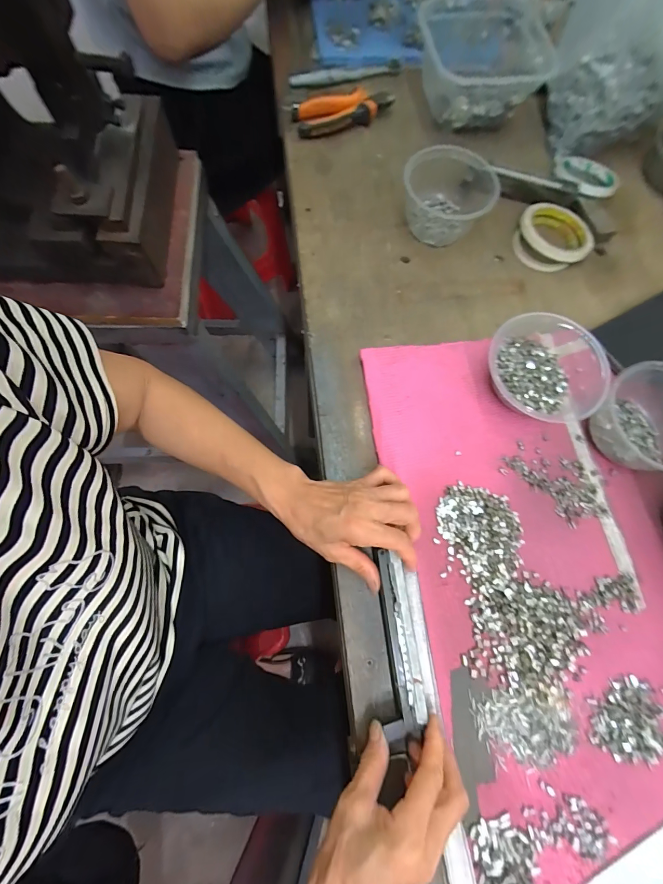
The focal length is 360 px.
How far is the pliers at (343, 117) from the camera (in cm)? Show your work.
Edges: (292, 119), (394, 99)
Actual span across the view: about 15.3 cm
Apparent span = sqrt((394 - 292)^2 + (119 - 99)^2) = 104 px
Depth = focal length * actual span / apparent span = 360 * 15.3 / 104 = 53.0 cm
